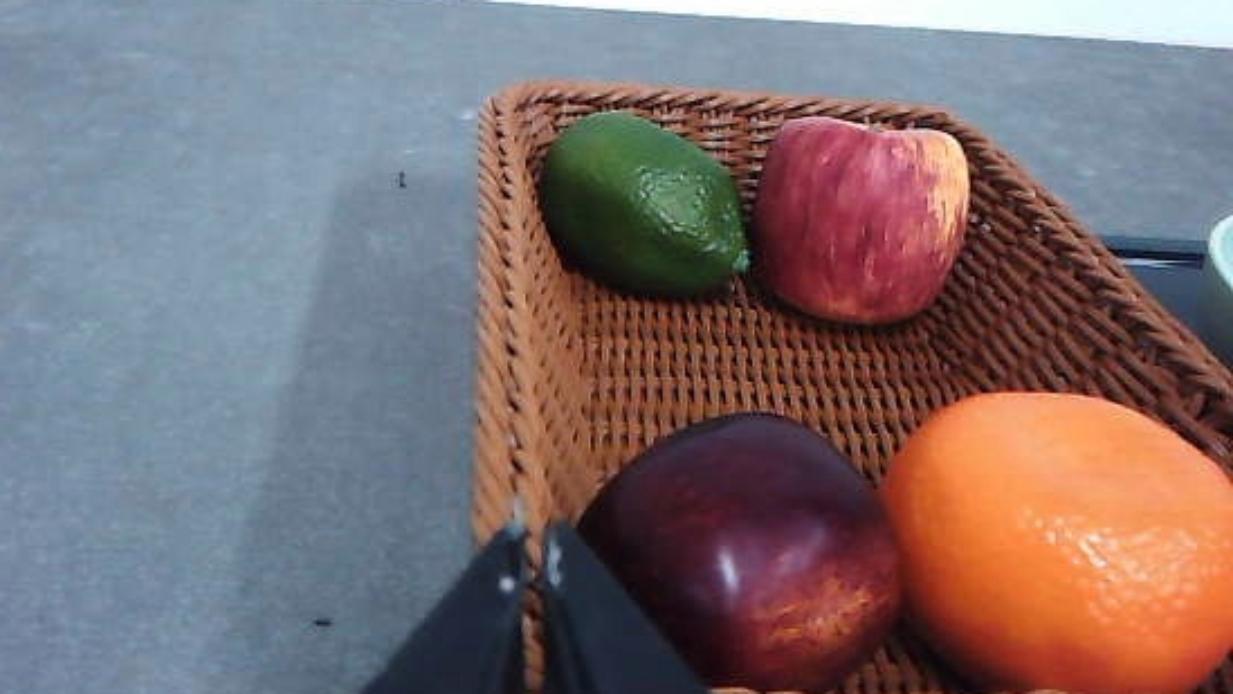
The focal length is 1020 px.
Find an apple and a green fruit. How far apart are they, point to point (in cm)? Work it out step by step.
Apple: pixel (861, 205), depth ≈ 33.0 cm
Green fruit: pixel (636, 201), depth ≈ 34.9 cm
Difference across the image ≈ 7.1 cm
Depth difference = 34.9 - 33.0 = 1.9 cm
Distance = √(difference across the image² + depth difference²) = √(7.1² + 1.9²) = 7.3 cm
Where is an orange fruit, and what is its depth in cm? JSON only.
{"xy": [1061, 524], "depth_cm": 20.9}
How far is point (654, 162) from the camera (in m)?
0.35
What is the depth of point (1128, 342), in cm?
29.3
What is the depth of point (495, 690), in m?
0.09
